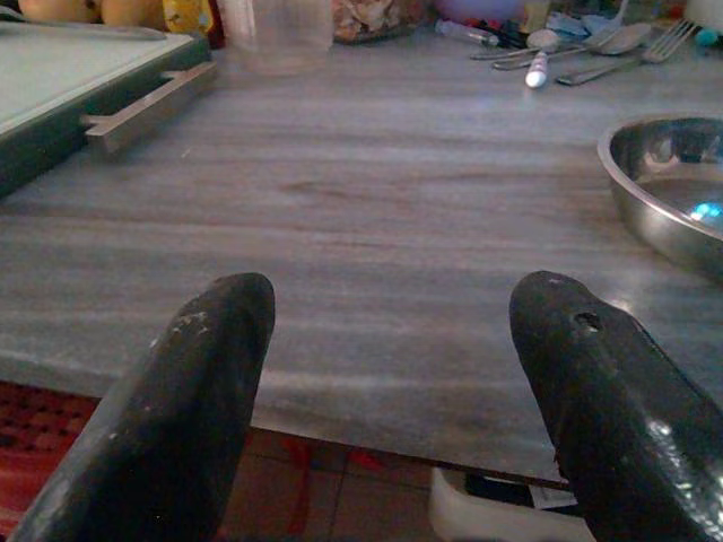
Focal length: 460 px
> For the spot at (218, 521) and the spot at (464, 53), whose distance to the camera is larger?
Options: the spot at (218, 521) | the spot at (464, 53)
the spot at (464, 53)
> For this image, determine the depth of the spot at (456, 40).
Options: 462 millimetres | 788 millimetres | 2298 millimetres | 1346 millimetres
462 millimetres
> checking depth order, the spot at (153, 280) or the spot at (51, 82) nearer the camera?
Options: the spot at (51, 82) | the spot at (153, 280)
the spot at (153, 280)
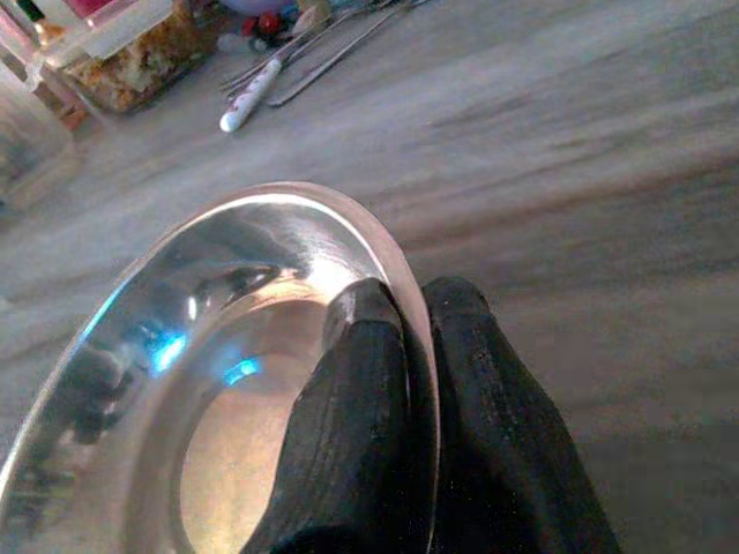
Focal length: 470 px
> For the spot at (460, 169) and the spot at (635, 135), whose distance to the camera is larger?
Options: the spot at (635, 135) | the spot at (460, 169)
the spot at (460, 169)
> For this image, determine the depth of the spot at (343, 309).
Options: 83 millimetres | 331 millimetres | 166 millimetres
83 millimetres
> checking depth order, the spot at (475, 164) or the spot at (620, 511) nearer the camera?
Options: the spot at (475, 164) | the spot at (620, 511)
the spot at (620, 511)
